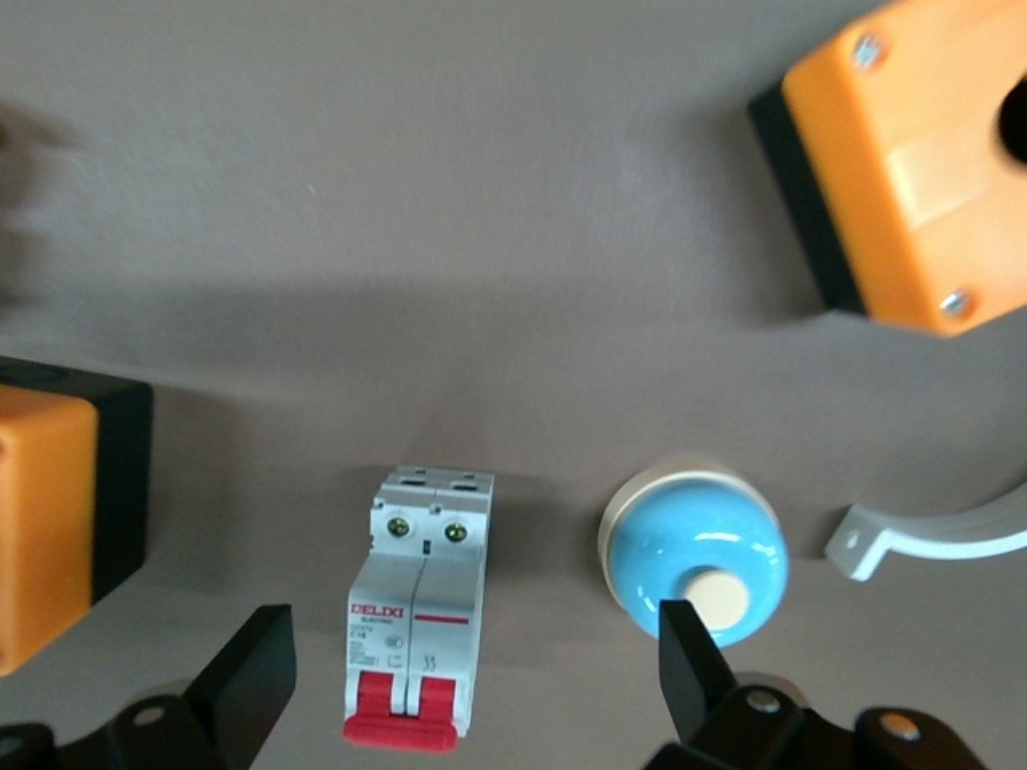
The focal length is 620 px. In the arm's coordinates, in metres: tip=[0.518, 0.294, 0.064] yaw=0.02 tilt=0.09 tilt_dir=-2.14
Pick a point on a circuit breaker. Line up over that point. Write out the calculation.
Circuit breaker: pixel (419, 603)
Where the gripper would land: (482, 581)
Error right in the image: about -0.017 m
Error up in the image: about -0.002 m
Image right, in the arm's axes = (cos(yaw), sin(yaw)) = (cos(0.02), sin(0.02)) = (1.000, 0.020)
Image up, in the arm's axes = (-sin(yaw), cos(yaw)) = (-0.020, 1.000)
Move = error right * image right + error up * image up = -0.017 * (1.000, 0.020) + (-0.002) * (-0.020, 1.000) = (-0.017, -0.002) m
Goal = tip + move = (0.518, 0.294) + (-0.017, -0.002) = (0.501, 0.292) m
Distance to move = sqrt((-0.017)^2 + (-0.002)^2) = 0.017 m
Already lined up (within 0.02 m)? 0.017 < 0.02, so yes
